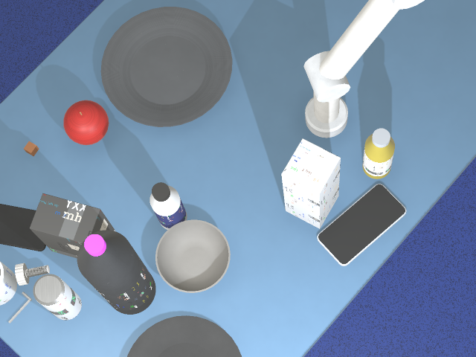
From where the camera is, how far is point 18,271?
5.825ft

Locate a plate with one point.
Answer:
(166, 66)

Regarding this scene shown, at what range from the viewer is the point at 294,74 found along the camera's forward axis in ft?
6.229

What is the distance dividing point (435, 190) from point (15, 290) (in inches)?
30.30

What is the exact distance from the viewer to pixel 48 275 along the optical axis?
5.476ft

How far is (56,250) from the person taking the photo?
179.9cm

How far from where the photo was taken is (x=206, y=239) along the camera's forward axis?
70.73 inches

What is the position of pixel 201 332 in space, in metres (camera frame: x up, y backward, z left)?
(-0.267, -1.741, 0.062)

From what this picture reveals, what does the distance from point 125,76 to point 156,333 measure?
0.500 metres

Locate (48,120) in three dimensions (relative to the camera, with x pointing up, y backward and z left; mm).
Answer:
(110, -1908, 358)

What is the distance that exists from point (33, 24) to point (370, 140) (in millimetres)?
1289

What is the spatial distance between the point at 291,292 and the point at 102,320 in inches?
13.22

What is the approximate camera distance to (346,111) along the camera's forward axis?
6.001ft

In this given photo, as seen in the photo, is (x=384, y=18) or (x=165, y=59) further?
(x=165, y=59)

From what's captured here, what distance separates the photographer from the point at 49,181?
6.124 ft

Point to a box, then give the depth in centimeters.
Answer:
[311,183], 161.2 centimeters

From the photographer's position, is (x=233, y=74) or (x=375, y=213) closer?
(x=375, y=213)

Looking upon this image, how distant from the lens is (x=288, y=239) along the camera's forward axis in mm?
1795

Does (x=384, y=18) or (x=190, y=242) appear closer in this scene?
(x=384, y=18)
